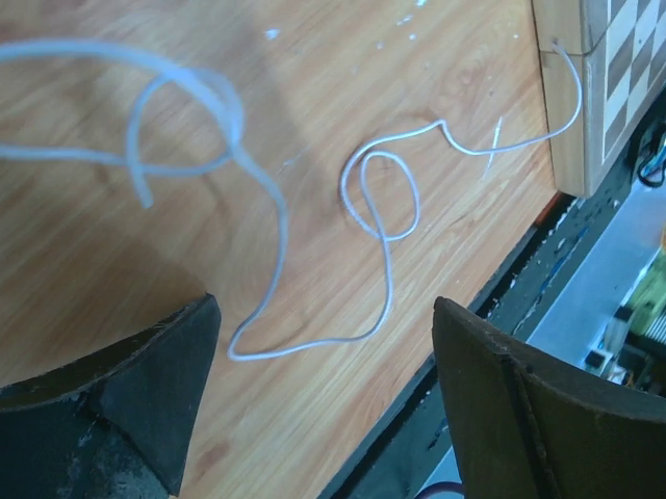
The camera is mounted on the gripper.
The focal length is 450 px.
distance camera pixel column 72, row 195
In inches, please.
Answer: 4.2 in.
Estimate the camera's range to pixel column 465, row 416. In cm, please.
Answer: 11.4 cm.
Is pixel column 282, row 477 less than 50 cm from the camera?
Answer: Yes.
